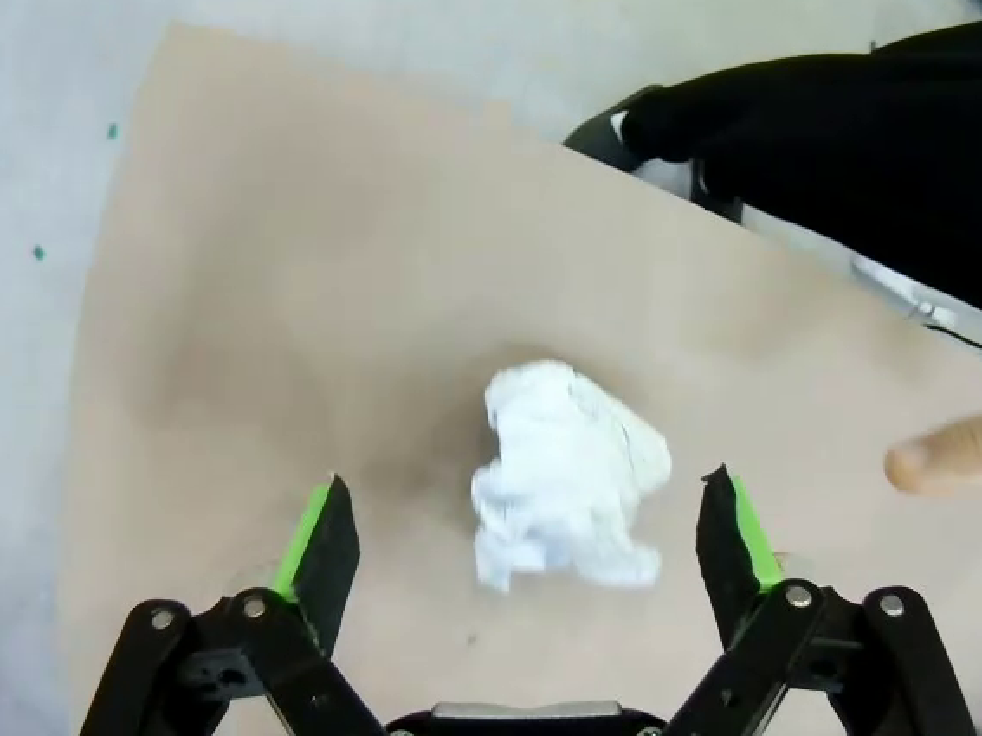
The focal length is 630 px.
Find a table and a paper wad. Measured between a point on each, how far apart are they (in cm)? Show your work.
Table: pixel (312, 340), depth: about 15.2 cm
Paper wad: pixel (568, 499), depth: about 13.9 cm
Offset across the image: about 7.2 cm
Depth offset = 15.2 - 13.9 = 1.3 cm
Total distance = sqrt(offset across the image^2 + depth offset^2) = sqrt(7.2^2 + 1.3^2) = 7.3 cm
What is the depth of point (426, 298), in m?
0.157
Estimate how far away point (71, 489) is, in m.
0.142
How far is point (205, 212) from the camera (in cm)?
13.8
